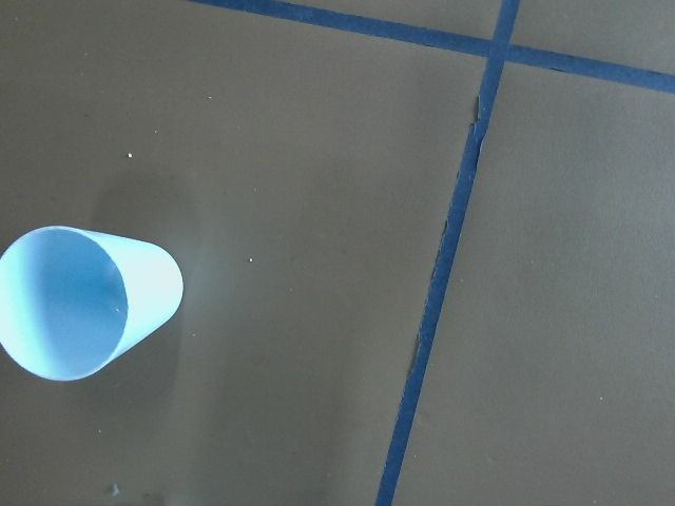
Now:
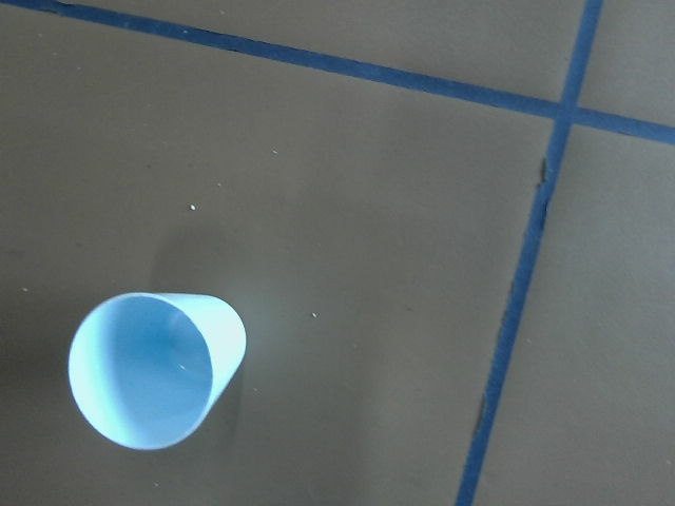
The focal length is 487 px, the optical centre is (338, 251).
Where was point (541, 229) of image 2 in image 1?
[474, 169]
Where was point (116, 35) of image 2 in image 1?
out of view
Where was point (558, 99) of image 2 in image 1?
[491, 37]
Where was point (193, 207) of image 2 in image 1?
[130, 155]
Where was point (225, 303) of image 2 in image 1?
[163, 250]
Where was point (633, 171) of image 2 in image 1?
[565, 108]
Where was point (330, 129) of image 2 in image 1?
[264, 72]
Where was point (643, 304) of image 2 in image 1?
[577, 242]
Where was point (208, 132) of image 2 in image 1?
[144, 78]
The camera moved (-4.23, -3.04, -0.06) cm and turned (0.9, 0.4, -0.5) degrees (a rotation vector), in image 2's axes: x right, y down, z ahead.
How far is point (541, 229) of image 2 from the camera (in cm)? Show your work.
Same point in image 1: (474, 169)
Lens distortion: small
Without the rotation = (474, 169) rotated by (-0.9, -0.4, 0.5) degrees = (471, 178)
Shift in x = 471 - 541 = -70 px
Pixels from centre = 471 - 338 = 133 px
Depth = (focal length * move right - pixels from centre * move ahead) / shift = (487 * (-4.23) - 133 * (-0.06)) / (-70) = (-2060.01 - (-7.98)) / (-70) = -2052.03 / (-70) = 29.3 cm
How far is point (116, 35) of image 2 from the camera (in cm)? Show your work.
Same point in image 1: out of view, so can't triangulate
Estimated depth: about 32.1 cm
